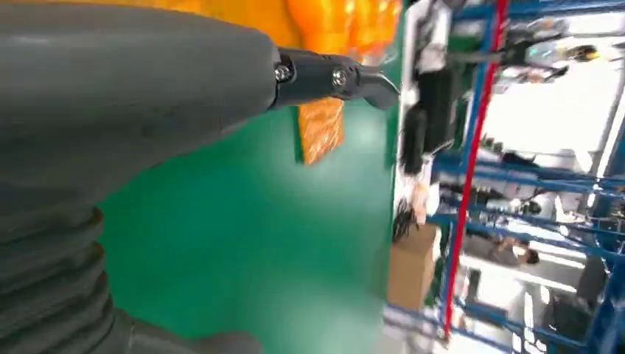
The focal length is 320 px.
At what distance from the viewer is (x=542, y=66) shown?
2.890 meters

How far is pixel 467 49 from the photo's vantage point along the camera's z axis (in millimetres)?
2035

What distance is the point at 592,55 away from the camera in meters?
2.735

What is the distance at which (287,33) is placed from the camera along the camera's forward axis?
0.359 m

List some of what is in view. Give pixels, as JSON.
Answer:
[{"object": "sheet", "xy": [320, 128]}]

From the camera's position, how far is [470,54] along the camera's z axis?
1.921m
